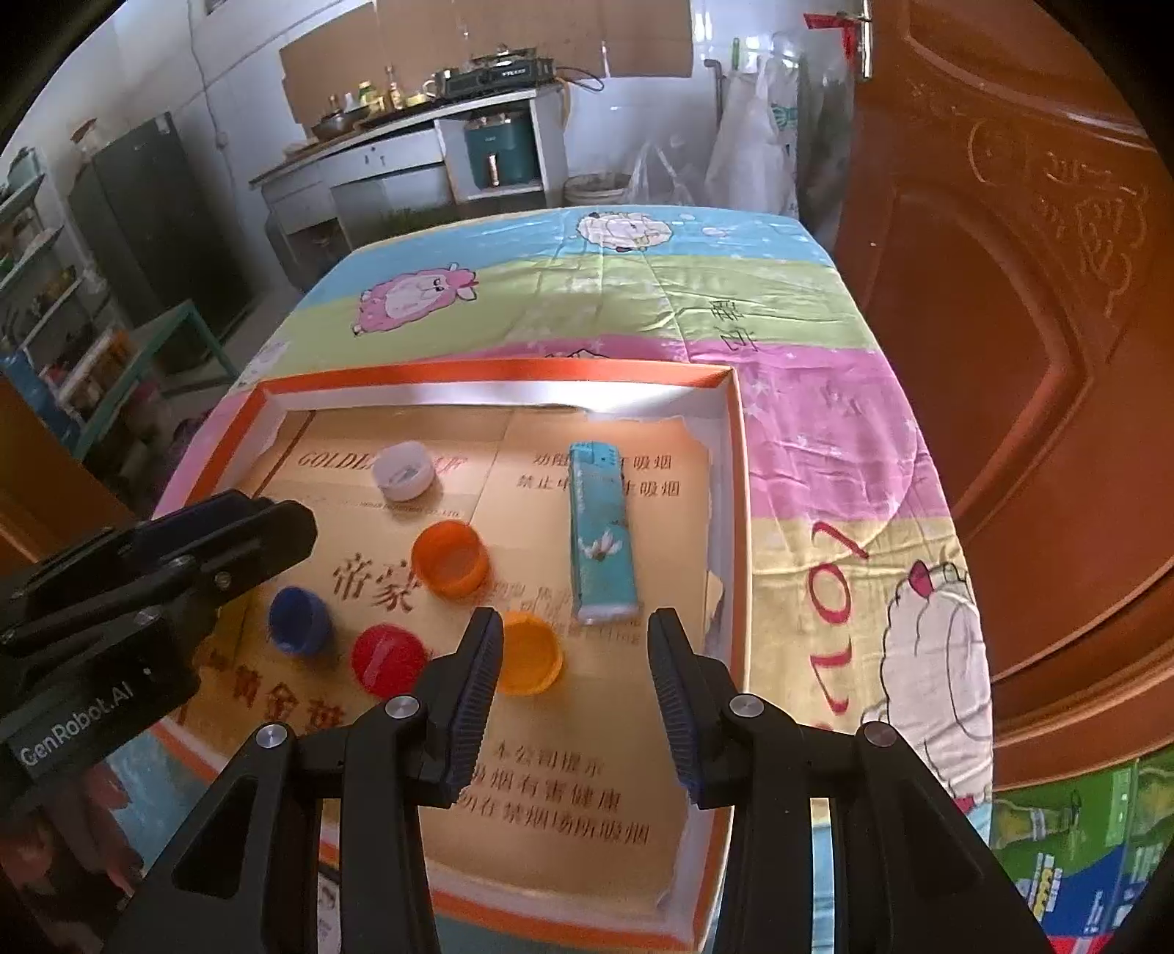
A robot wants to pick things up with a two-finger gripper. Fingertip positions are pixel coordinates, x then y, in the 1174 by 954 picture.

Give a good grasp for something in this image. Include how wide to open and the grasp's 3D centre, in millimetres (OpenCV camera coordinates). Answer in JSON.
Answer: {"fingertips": [[275, 674], [329, 577]], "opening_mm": 53, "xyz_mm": [-123, 54, 169]}

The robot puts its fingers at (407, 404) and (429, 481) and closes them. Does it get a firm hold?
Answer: No

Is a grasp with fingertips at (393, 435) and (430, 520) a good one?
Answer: Yes

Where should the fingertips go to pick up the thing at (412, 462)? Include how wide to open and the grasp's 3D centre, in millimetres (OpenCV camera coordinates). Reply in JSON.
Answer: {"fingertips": [[364, 503], [448, 448]], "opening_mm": 51, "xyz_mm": [-86, -14, 214]}

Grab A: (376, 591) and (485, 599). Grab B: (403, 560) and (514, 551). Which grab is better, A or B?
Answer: B

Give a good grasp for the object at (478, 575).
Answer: [[404, 602], [504, 531]]

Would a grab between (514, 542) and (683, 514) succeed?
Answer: Yes

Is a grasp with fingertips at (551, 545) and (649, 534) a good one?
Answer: Yes

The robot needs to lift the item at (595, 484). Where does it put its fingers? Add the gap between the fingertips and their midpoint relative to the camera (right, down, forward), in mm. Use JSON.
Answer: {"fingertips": [[545, 534], [654, 522]], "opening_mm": 44, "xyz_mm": [8, 10, 183]}

